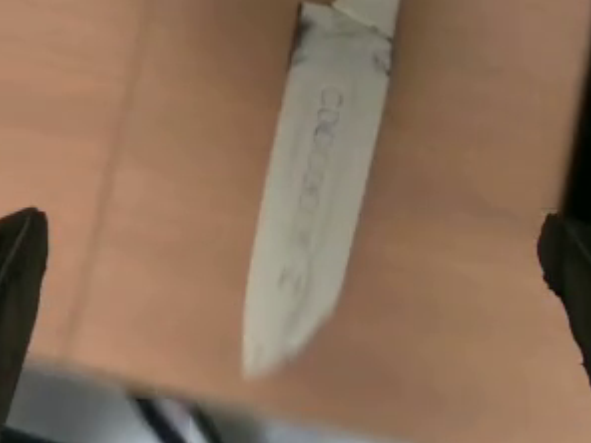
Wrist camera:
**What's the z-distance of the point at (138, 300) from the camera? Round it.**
Approx. 0.30 m

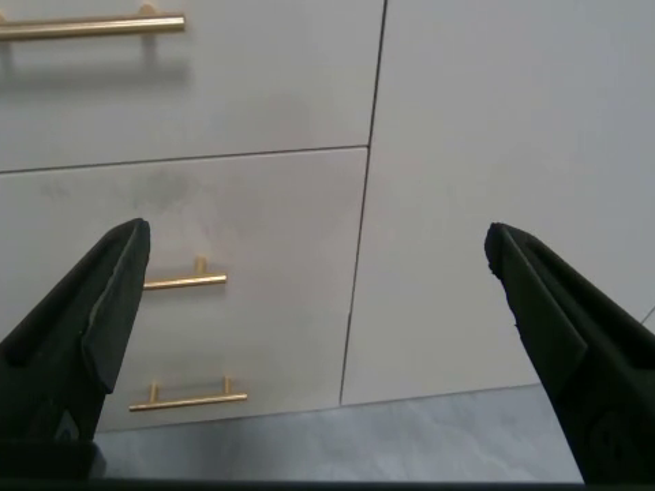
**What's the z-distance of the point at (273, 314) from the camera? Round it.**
Approx. 0.48 m

